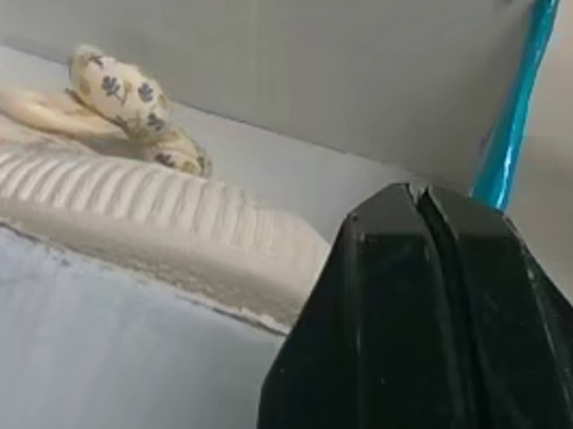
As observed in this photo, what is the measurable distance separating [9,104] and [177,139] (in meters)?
0.044

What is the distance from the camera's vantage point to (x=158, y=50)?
290 millimetres

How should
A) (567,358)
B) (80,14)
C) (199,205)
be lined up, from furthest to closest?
(80,14), (199,205), (567,358)

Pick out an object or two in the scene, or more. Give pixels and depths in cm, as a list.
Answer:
- boxed shoe (70, 171): 18.8 cm

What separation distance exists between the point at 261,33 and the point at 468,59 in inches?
2.60

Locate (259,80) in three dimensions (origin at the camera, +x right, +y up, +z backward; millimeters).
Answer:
(-9, 44, -281)

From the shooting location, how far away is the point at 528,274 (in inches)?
2.78

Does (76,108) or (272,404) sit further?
(76,108)

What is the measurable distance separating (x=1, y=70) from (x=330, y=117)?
0.122 m

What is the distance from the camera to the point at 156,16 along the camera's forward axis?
0.280 m

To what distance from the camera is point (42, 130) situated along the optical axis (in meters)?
0.225

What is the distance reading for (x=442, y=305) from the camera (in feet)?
0.225

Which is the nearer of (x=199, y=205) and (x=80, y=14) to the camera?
(x=199, y=205)

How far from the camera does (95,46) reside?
30.0cm

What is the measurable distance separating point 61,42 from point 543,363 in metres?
0.273

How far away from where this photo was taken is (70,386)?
0.151 meters

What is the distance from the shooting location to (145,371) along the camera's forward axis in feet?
0.488

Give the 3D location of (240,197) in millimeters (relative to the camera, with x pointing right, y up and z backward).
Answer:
(-10, 4, -192)
